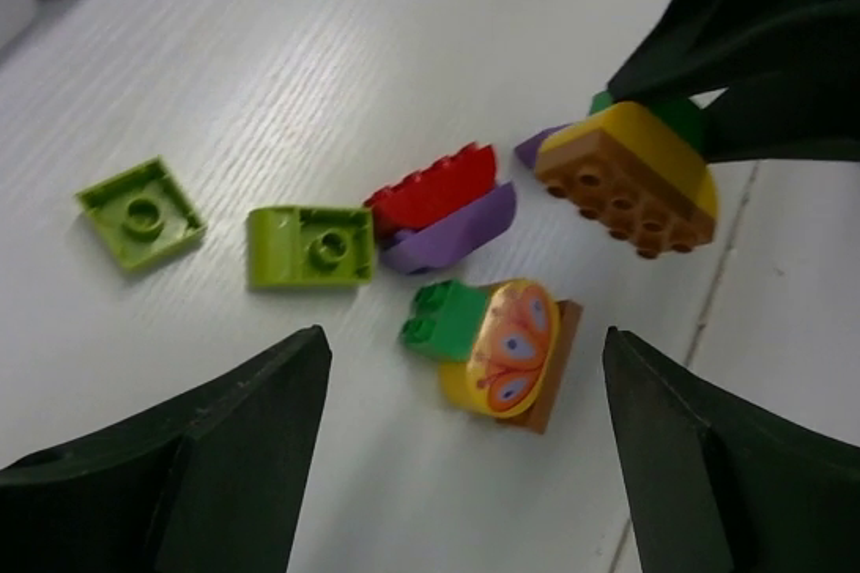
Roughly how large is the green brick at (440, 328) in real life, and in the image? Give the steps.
Actual size ≈ 3.4 cm
Edges: (431, 356), (458, 282)
Size in pixels = sqrt((458 - 431)^2 + (356 - 282)^2) = 79 px
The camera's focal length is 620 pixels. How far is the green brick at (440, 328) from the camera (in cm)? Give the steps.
Distance = focal length * actual size / size in pixels = 620 * 3.4 / 79 = 26.7 cm
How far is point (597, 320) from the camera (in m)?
0.334
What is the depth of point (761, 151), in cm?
20.9
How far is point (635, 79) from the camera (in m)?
0.210
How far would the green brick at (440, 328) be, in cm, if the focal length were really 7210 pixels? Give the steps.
Distance = focal length * actual size / size in pixels = 7210 * 3.4 / 79 = 310.3 cm
